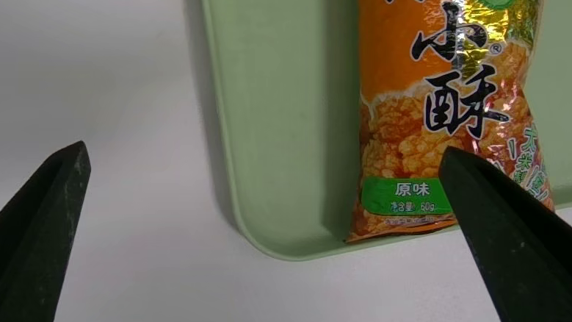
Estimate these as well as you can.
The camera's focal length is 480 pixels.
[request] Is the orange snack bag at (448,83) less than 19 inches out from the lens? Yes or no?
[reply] Yes
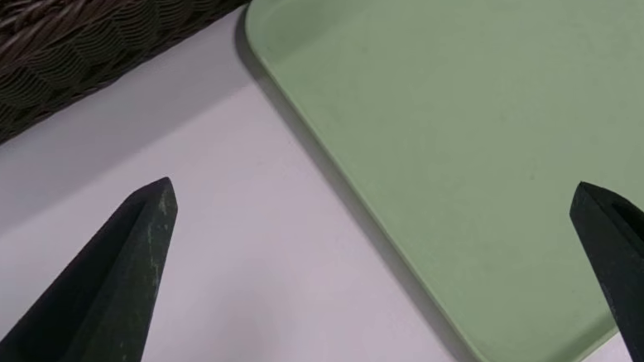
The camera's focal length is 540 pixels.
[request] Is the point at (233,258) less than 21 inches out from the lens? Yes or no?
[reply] Yes
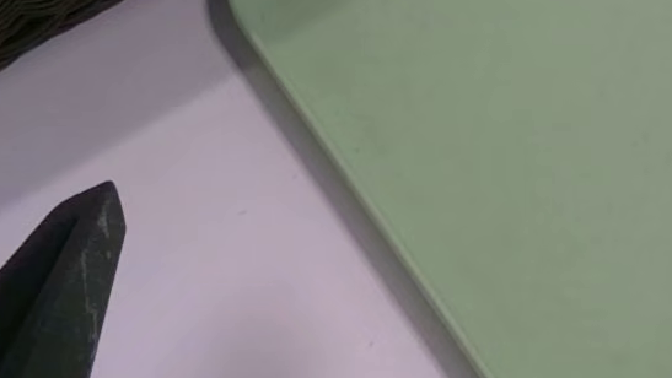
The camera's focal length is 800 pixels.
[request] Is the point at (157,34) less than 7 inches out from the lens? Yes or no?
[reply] No
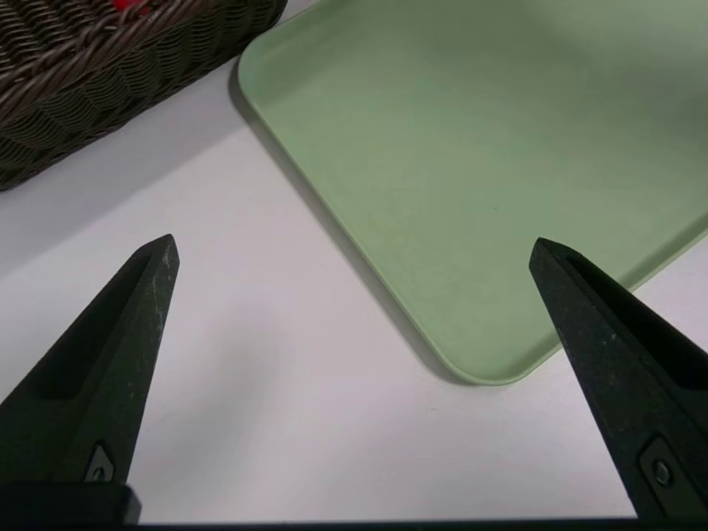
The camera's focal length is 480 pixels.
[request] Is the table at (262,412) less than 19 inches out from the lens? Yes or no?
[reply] Yes
